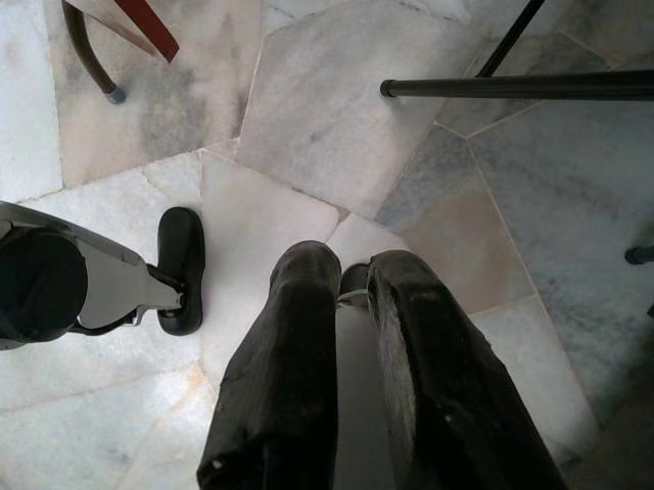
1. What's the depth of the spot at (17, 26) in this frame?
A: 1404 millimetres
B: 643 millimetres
B
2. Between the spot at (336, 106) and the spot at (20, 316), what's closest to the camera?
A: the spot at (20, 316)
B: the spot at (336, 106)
A
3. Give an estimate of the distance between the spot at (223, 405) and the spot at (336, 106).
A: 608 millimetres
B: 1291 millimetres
A
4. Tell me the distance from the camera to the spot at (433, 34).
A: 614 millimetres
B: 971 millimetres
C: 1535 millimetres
A
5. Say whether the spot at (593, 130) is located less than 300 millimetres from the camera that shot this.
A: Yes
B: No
B
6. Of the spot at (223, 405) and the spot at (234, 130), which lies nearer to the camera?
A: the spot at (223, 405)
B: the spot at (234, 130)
A
